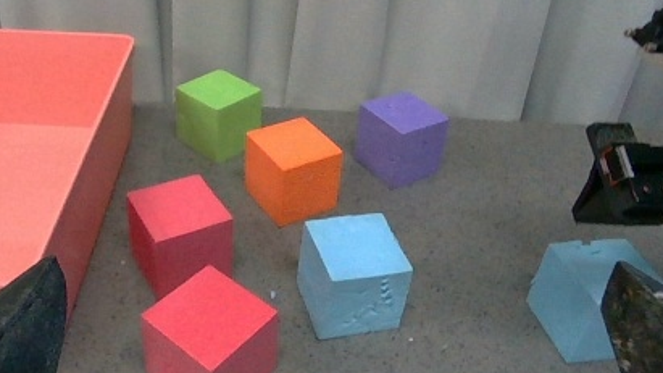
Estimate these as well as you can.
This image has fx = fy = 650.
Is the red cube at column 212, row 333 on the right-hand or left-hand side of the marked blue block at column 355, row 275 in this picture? left
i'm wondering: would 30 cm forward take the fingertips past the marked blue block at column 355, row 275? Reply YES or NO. YES.
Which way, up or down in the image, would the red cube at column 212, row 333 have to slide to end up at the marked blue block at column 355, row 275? up
